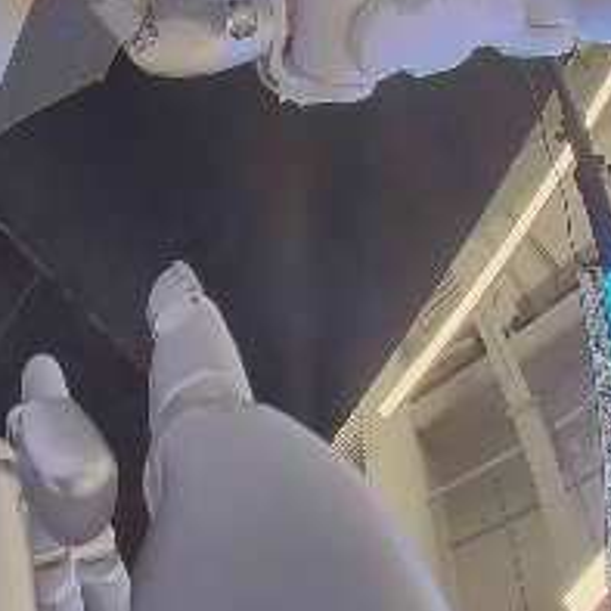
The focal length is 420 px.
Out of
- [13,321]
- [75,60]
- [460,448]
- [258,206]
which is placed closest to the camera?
[75,60]

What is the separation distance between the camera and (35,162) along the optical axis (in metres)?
0.881

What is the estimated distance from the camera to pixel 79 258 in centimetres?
100.0

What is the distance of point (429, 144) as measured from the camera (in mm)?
1155

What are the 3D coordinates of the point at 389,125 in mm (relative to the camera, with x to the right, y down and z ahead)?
(228, -374, 1102)

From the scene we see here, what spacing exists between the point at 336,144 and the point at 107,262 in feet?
2.090

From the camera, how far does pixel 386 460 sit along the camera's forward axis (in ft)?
7.052

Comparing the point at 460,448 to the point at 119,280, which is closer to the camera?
the point at 119,280

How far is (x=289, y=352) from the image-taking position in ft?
4.147

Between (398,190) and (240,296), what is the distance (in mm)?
492

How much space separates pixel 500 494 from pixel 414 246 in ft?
5.967

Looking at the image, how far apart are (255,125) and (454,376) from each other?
2.377 m

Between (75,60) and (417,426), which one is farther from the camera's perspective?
(417,426)

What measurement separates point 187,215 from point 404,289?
653mm

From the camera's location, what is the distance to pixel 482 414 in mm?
2790

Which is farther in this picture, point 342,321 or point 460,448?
point 460,448

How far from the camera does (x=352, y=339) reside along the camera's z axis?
1.308 m

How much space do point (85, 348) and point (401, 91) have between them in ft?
3.272

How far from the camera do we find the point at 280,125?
101.9 centimetres

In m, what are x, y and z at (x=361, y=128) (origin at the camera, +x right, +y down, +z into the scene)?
(0.153, -0.359, 1.082)

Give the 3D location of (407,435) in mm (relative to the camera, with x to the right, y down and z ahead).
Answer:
(679, 637, 2689)

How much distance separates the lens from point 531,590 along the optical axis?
202.0cm

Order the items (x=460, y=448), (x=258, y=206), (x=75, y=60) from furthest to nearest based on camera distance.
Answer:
(x=460, y=448)
(x=258, y=206)
(x=75, y=60)
